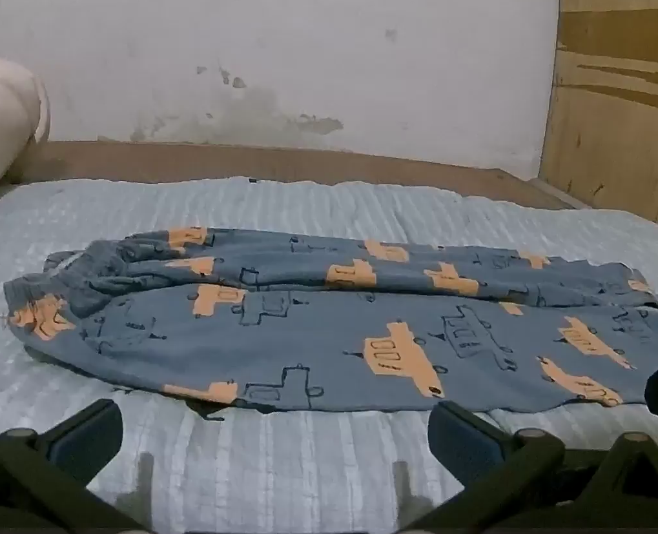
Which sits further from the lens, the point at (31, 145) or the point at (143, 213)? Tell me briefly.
The point at (31, 145).
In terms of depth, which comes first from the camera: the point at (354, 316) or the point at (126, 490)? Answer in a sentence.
I'd say the point at (126, 490).
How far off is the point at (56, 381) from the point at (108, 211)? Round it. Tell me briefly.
approx 15 inches
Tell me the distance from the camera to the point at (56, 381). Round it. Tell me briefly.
9 inches, roughly.
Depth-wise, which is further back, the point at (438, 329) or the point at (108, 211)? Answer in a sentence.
The point at (108, 211) is further.
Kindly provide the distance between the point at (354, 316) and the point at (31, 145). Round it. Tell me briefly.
Just about 32 inches.
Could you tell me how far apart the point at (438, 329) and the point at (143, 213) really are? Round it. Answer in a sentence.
That's roughly 16 inches.
